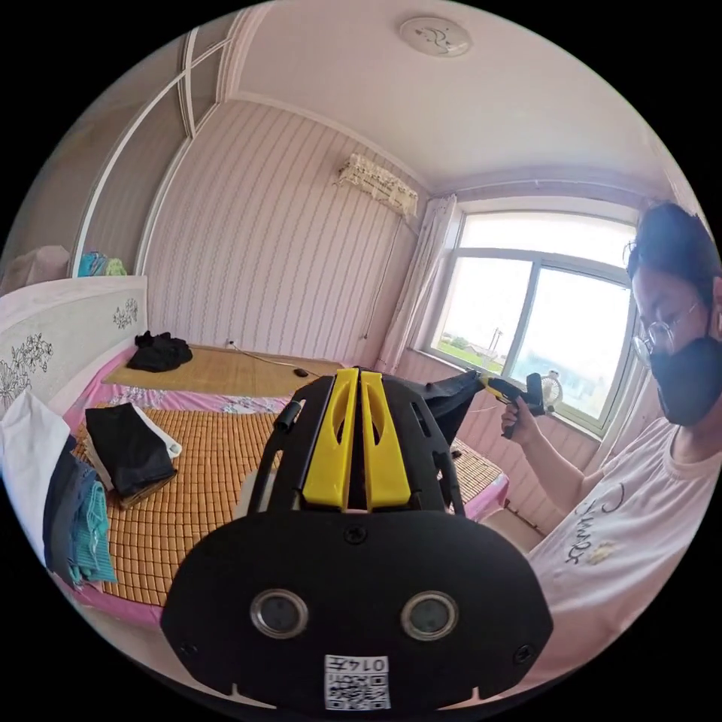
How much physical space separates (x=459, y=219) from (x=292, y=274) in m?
2.197

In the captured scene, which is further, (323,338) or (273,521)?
(323,338)

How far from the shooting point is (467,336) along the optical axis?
215.7cm

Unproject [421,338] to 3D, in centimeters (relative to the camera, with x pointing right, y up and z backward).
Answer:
(70.9, 37.3, -249.7)

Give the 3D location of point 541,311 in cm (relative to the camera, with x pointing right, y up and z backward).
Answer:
(164.5, 52.7, -150.2)

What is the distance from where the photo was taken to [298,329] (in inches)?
82.27

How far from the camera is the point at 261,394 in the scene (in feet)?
3.925

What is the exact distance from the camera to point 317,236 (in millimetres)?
1798

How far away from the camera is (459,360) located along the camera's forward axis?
2.133 meters

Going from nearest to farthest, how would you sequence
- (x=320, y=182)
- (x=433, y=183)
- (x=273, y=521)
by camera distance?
1. (x=273, y=521)
2. (x=320, y=182)
3. (x=433, y=183)

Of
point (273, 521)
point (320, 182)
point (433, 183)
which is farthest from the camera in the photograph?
point (433, 183)

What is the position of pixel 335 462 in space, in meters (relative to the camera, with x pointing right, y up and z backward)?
(-0.010, -0.033, -0.070)

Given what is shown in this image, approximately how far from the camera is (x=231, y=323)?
67.34 inches

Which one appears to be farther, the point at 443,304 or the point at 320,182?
the point at 443,304

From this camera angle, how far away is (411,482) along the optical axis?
0.064m

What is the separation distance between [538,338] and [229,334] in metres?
2.861

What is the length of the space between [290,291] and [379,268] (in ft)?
3.445

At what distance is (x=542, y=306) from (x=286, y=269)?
2.432 m

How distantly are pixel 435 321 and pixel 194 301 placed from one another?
2575 millimetres

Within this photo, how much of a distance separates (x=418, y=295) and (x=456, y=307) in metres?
0.485

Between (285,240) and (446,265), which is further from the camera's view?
(446,265)

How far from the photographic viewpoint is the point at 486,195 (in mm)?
1694

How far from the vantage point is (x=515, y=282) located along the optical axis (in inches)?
67.65
